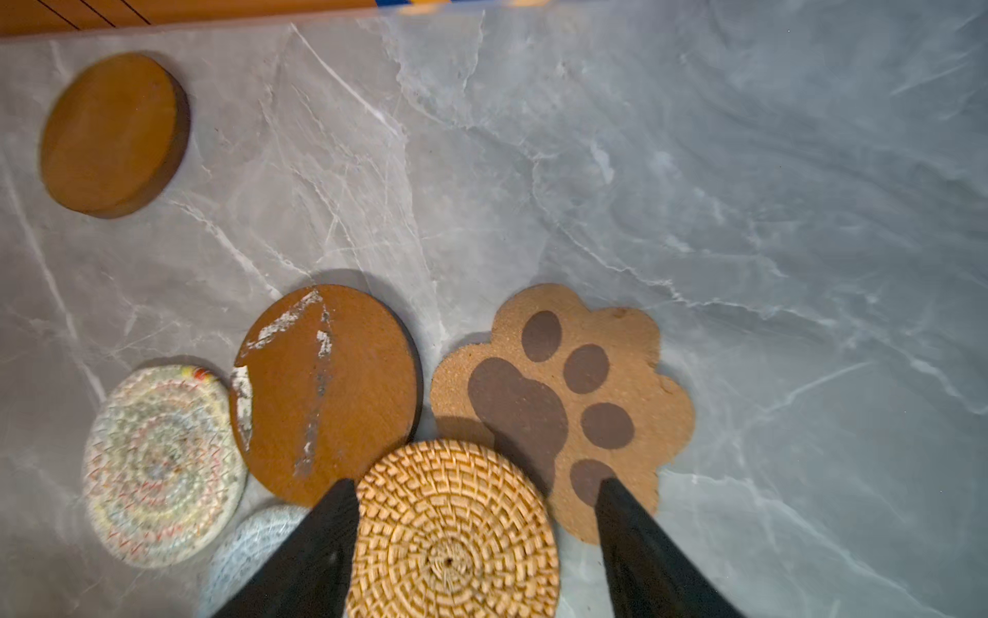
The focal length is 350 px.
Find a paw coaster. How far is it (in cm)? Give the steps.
Location: (562, 400)
Opposite edges: (527, 464), (644, 312)
Span in the image = sqrt((644 - 527)**2 + (464 - 312)**2) = 192 px
Physical span ~ 9.2 cm
Depth = focal length * physical span / span in the image = 350 * 9.2 / 192 = 16.8 cm
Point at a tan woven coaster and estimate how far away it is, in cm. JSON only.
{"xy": [454, 534], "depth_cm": 16.8}
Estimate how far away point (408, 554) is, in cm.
16.9
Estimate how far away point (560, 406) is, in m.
0.173
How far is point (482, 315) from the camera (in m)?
0.191
